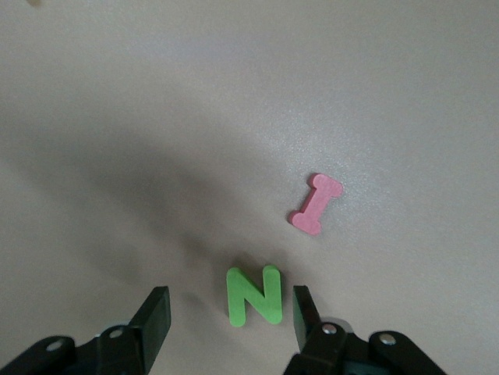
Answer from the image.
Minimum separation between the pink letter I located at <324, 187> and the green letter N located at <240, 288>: 24 mm
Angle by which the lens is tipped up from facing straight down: 5 degrees
